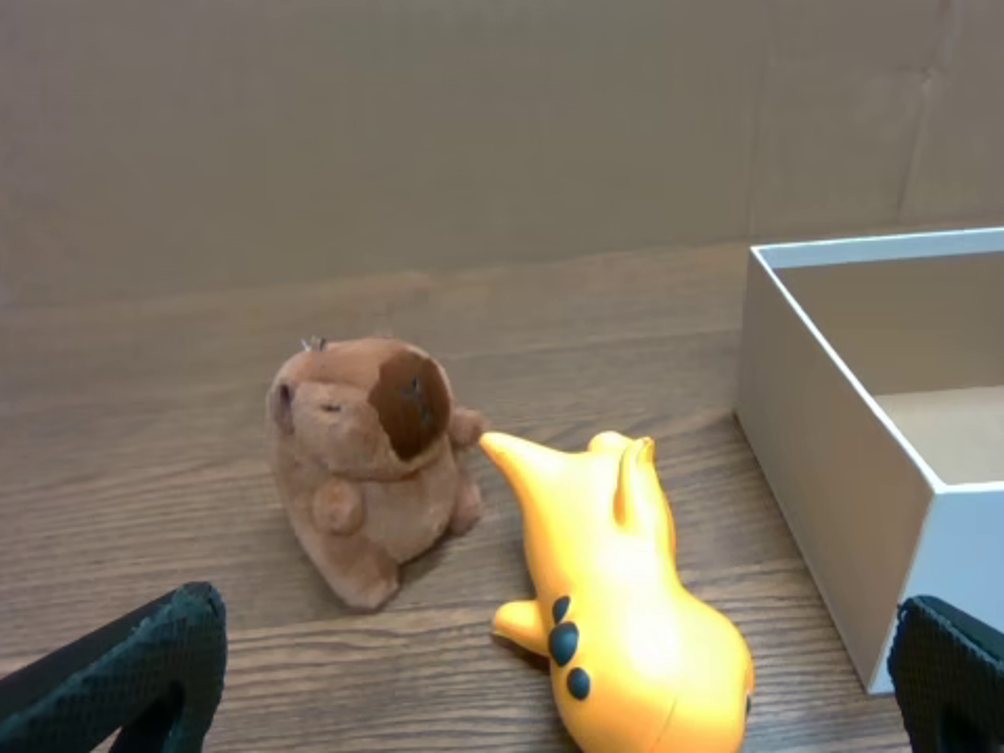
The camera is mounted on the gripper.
If you spun the picture half a turn, which of the yellow toy at <649, 651> or the brown plush toy at <375, 431> would sit lower in the frame?

the brown plush toy

In this photo, which way should my eyes move to go from the brown plush toy at <375, 431> to the yellow toy at <649, 651>, right or left?

right

Numbering them 1 and 2 from the right in this photo, which gets number 1, the yellow toy at <649, 651> or the brown plush toy at <375, 431>?

the yellow toy

If a gradient fades the image to black at its top edge, which of the yellow toy at <649, 651> or the brown plush toy at <375, 431> would be dimmed more?

the brown plush toy

